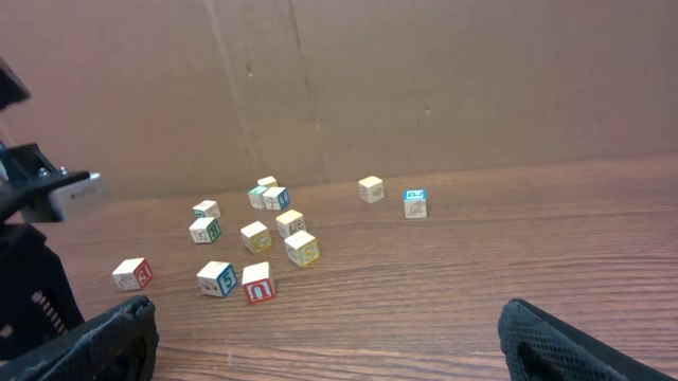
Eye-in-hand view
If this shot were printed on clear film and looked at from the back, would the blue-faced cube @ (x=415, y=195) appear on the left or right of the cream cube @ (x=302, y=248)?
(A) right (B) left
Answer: (B)
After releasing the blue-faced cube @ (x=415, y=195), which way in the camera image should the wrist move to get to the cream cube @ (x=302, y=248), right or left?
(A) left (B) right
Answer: (A)
